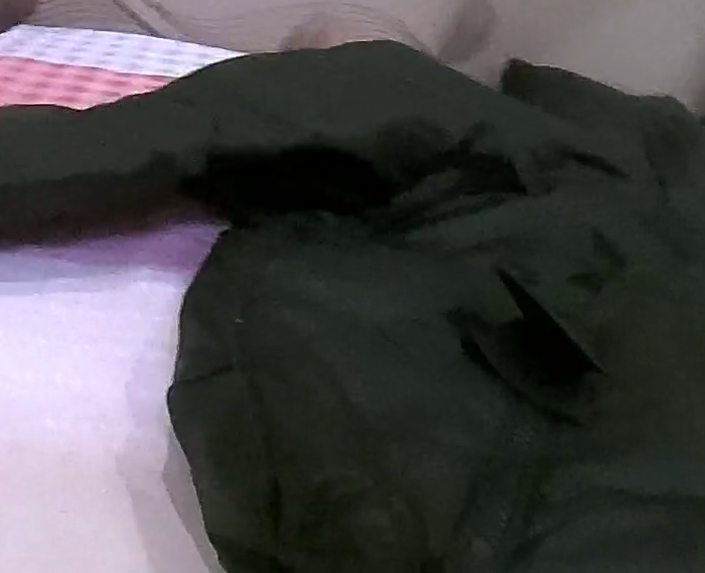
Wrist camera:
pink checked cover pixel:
[10, 78]
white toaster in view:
false
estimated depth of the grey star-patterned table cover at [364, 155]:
not found
